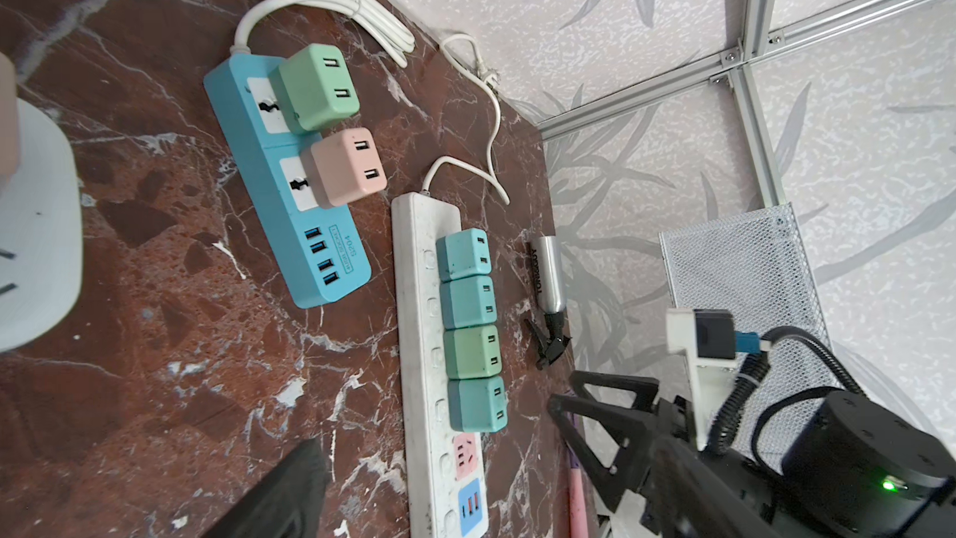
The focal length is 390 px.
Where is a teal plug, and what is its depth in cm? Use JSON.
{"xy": [477, 395], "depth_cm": 33.8}
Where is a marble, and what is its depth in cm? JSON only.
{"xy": [111, 431], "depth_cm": 18.4}
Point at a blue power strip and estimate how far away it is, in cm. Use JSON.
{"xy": [314, 238], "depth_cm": 26.4}
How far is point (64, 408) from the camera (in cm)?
17.3
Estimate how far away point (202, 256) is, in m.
0.230
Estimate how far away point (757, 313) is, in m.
0.586
